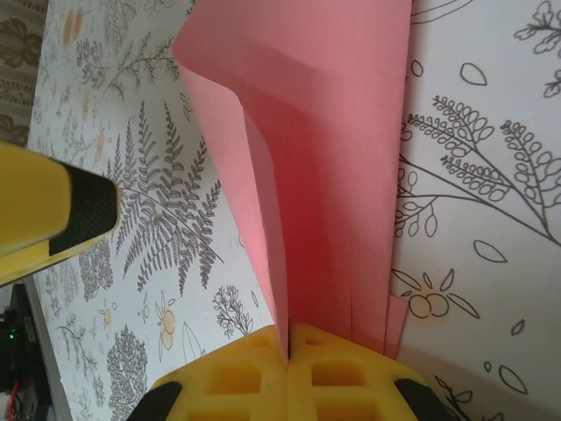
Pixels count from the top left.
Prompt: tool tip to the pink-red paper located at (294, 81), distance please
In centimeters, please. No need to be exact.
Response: 7

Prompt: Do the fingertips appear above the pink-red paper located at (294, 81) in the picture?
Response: no

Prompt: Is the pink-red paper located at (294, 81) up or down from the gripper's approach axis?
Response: up

